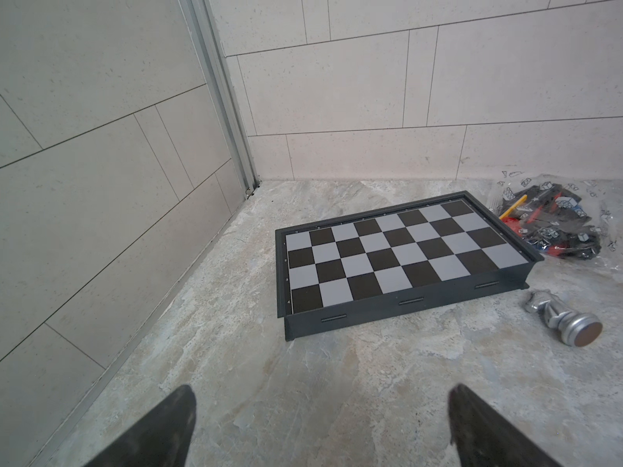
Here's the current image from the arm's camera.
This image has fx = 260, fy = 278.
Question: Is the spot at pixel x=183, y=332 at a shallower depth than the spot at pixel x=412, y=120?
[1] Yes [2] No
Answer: 1

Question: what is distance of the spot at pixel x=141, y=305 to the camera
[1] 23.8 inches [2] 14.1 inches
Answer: 2

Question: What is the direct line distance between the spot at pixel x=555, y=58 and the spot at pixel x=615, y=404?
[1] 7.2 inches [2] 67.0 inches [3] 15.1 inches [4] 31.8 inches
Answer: 3

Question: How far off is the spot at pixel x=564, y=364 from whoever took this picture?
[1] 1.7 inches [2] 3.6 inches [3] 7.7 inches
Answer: 3

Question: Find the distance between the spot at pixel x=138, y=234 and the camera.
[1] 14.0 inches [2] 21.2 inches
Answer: 1

